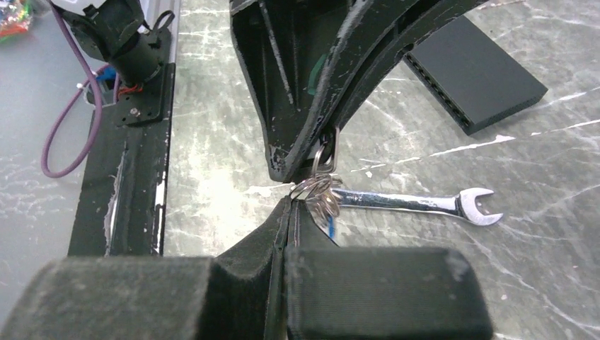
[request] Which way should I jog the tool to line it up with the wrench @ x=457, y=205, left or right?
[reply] That's right.
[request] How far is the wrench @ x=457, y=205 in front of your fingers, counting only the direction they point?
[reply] The wrench @ x=457, y=205 is 9.7 centimeters ahead.
